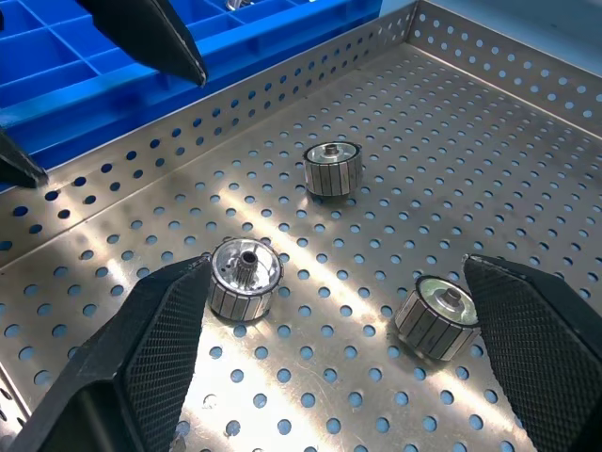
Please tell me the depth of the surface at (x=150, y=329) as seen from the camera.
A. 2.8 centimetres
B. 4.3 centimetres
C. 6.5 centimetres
C

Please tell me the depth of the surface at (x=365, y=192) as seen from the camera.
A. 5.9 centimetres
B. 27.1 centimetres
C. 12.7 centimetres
B

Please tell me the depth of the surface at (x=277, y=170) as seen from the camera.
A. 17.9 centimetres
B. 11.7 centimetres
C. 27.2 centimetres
C

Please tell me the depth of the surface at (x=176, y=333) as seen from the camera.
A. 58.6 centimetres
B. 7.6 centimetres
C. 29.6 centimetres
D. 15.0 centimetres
B

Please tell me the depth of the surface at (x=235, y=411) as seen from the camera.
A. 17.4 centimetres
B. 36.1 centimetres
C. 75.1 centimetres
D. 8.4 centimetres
A

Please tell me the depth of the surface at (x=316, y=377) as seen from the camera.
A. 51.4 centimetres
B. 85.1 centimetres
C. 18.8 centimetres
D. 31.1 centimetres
C

